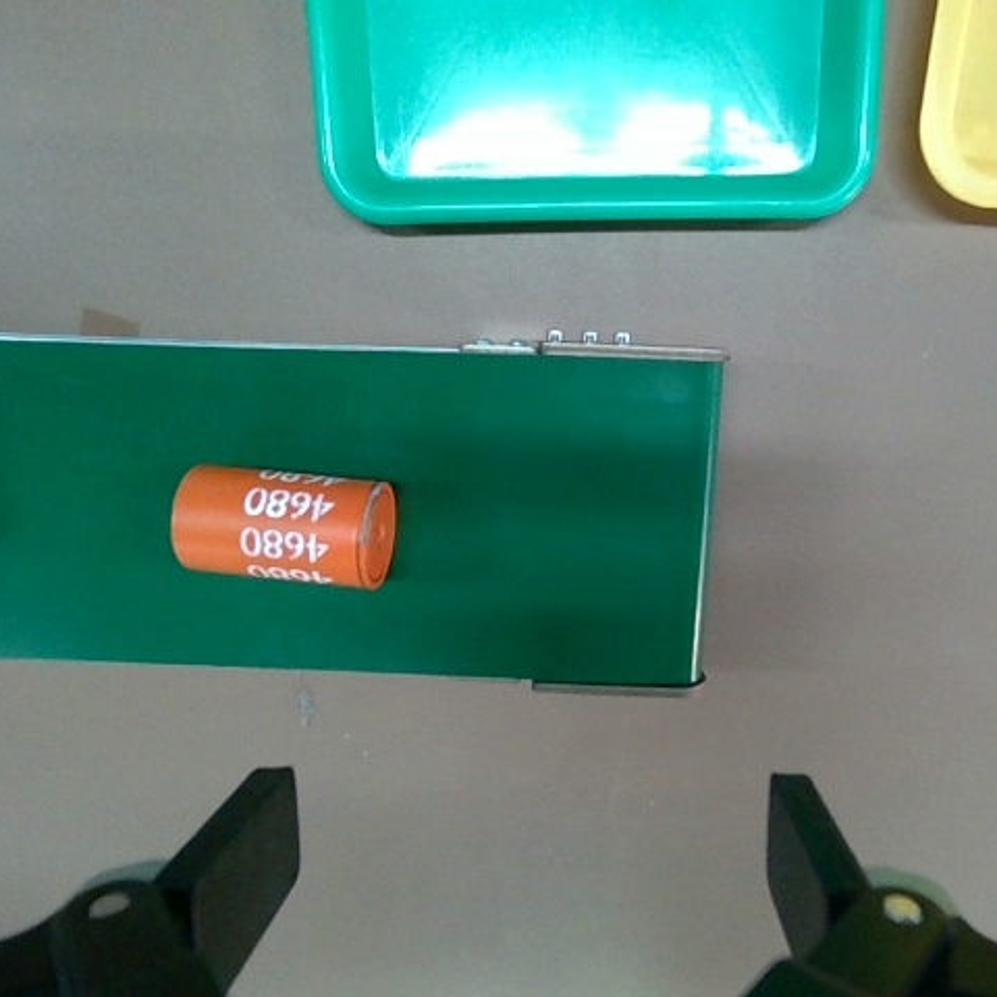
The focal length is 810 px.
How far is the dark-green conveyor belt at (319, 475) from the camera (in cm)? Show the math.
True size ≈ 14.7 cm
Edges: (314, 668), (323, 347)
Apparent size = √((323 − 314)² + (668 − 347)²) = 321 px
Distance from the camera = focal length × true size ÷ apparent size = 810 × 14.7 ÷ 321 = 37.1 cm
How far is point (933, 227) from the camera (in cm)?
38.7
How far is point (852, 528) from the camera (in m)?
0.42
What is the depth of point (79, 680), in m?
0.46
